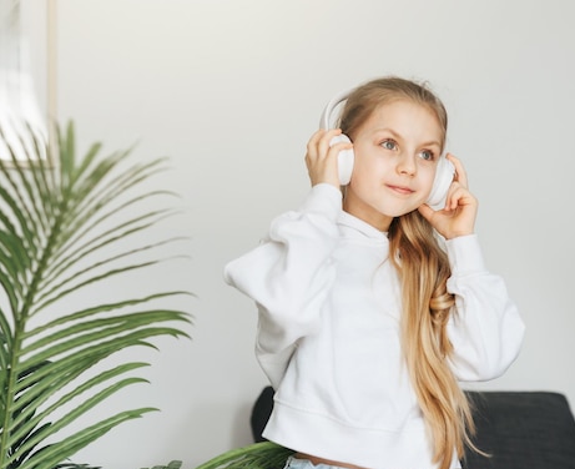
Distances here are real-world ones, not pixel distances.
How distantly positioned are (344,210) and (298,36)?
2.58 feet

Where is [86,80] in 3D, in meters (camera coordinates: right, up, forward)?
(-0.44, 0.33, 2.06)

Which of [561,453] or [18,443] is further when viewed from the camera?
[561,453]

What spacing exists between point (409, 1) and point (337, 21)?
178 mm

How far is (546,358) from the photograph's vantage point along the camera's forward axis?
229cm

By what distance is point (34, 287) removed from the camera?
0.88 m

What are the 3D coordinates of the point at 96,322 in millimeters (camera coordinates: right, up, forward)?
(-199, -91, 976)

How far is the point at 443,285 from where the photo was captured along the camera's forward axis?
1.44 metres

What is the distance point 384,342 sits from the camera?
1359mm

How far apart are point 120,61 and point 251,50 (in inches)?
11.5

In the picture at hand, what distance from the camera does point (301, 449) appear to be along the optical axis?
1.30m

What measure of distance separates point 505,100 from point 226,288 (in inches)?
31.3

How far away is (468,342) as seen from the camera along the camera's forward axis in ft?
4.56

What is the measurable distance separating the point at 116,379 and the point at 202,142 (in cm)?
57

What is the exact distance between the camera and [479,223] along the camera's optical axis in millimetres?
2242

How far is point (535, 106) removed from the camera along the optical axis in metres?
2.25

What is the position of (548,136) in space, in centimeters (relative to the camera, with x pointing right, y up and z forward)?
(62, 23, 226)

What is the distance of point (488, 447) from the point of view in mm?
1982

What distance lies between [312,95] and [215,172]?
28 centimetres

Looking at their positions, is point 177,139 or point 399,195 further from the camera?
point 177,139

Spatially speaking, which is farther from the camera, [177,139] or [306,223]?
[177,139]
